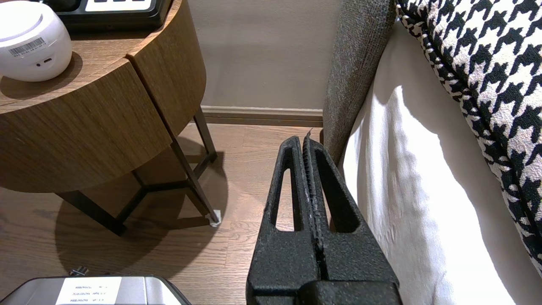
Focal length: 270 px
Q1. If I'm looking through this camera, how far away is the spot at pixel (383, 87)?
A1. 380 millimeters

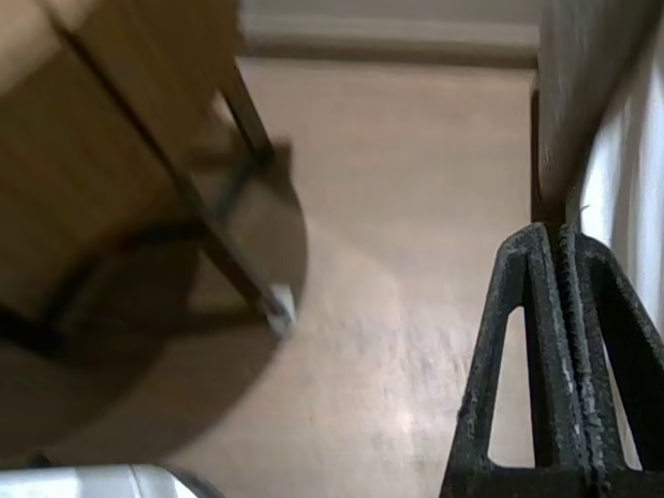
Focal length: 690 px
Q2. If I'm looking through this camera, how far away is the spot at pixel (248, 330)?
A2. 976 millimeters

